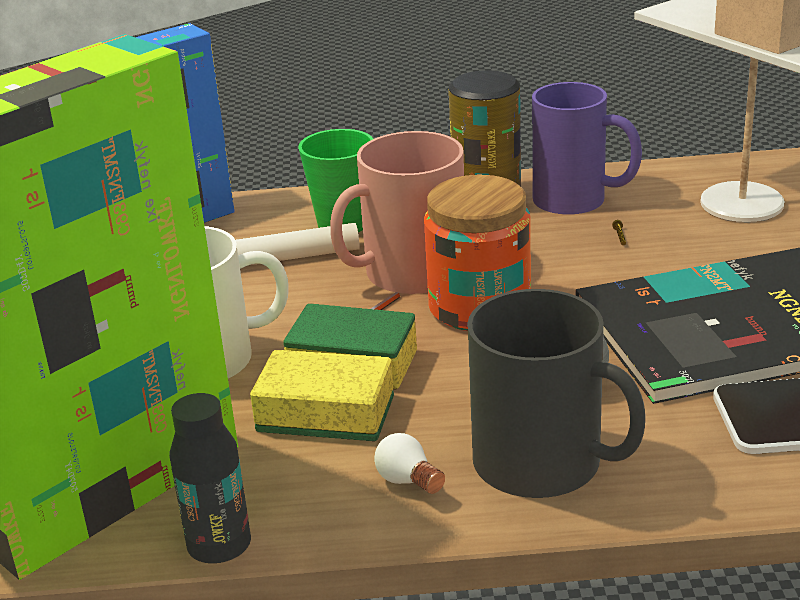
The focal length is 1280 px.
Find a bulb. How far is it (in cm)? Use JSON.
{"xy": [407, 463], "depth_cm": 85.5}
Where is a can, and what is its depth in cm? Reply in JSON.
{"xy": [487, 123], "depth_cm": 116.6}
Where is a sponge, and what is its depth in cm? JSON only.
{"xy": [356, 334], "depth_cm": 98.0}
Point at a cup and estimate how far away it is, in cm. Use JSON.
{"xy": [333, 171], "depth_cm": 115.4}
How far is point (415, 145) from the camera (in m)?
1.120
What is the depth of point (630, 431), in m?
0.824
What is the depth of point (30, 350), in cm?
76.4
